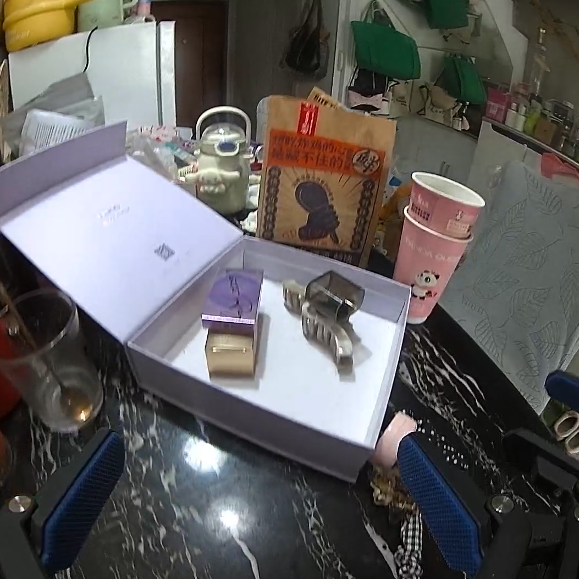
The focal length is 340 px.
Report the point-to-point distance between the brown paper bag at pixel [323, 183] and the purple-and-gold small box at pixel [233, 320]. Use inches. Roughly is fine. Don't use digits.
Eight inches
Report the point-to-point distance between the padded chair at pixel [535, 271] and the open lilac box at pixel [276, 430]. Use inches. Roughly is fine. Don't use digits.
Thirty-two inches
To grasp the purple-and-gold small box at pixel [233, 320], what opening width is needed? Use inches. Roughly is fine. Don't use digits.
Two inches
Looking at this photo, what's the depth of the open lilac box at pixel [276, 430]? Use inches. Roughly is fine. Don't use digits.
Ten inches
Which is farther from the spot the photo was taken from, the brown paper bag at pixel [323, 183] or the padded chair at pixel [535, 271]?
The padded chair
